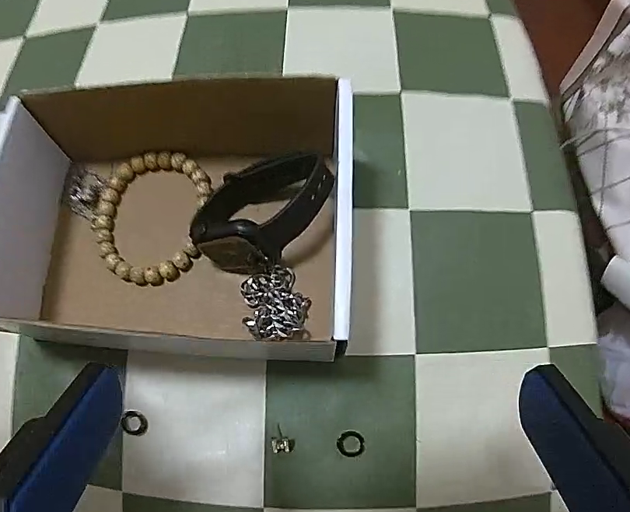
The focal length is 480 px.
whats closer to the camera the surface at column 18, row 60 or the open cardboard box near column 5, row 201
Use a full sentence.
Of the surface at column 18, row 60 and the open cardboard box near column 5, row 201, the one in front from the camera's view is the open cardboard box near column 5, row 201.
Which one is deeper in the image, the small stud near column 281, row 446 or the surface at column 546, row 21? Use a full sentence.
Looking at the surface at column 546, row 21 and the small stud near column 281, row 446, the one further back is the surface at column 546, row 21.
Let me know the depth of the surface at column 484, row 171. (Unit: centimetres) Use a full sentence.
The surface at column 484, row 171 appears at a camera distance of 27.4 centimeters.
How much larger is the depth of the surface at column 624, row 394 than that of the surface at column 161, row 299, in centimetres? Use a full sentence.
Behind the surface at column 161, row 299, at a greater camera distance, sits the surface at column 624, row 394, by 31.0 centimeters.
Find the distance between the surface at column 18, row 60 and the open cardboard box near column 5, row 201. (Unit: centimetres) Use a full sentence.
The open cardboard box near column 5, row 201 lies at a distance from the surface at column 18, row 60 of about 18.5 centimeters.
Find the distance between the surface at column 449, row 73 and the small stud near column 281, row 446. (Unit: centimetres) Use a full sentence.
A straight line from the surface at column 449, row 73 to the small stud near column 281, row 446 would be 25.2 centimeters long.
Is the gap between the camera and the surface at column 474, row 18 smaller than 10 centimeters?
No.
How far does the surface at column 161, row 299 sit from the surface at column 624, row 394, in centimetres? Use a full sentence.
The actual distance between the surface at column 624, row 394 and the surface at column 161, row 299 is close to 63.3 centimeters.
